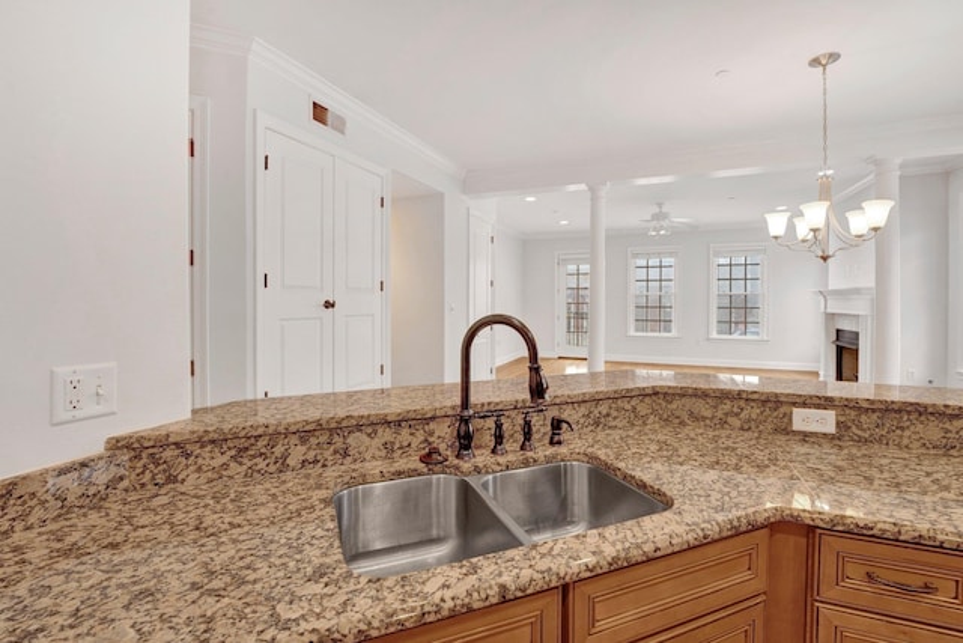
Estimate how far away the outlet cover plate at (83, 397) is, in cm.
97.5
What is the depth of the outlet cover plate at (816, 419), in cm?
149.5
